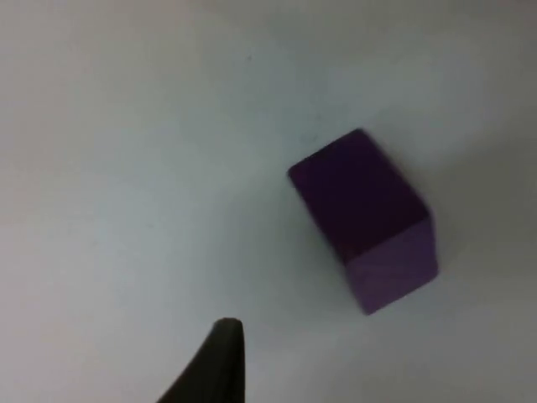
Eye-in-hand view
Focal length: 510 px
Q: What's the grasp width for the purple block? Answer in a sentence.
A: The real width of the purple block is roughly 30 mm.
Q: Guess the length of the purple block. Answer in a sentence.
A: Measured along its longest side, the purple block is about 60 mm.
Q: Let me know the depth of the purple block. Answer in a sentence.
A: In camera coordinates, the purple block has a depth of 158 mm.
